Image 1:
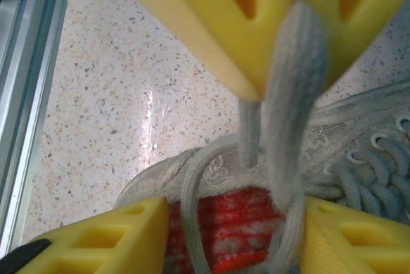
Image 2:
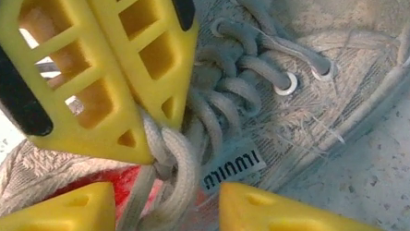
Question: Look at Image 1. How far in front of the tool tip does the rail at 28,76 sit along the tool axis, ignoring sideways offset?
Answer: The remaining forward travel before the fingers are even with the rail at 28,76 is 6.3 in.

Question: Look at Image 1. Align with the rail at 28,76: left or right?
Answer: The rail at 28,76 lies to the gripper's left.

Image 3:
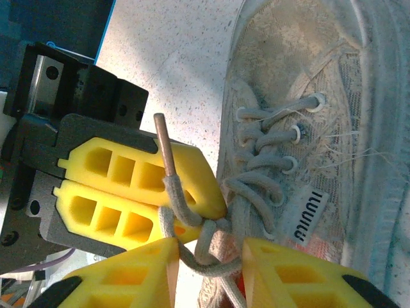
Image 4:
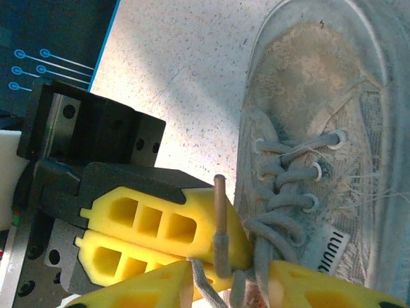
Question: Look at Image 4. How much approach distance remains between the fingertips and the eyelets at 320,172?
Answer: Projected onto the approach axis, the distance from the fingertips to the eyelets at 320,172 comes to 1.6 in.

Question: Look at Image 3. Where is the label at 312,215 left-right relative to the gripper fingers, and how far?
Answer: In the left-right direction, the label at 312,215 is displaced from the claw by 1.8 in to the right.

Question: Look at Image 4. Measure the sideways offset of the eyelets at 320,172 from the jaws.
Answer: The lateral offset of the eyelets at 320,172 from the gripper fingertips is 1.6 in to the right.

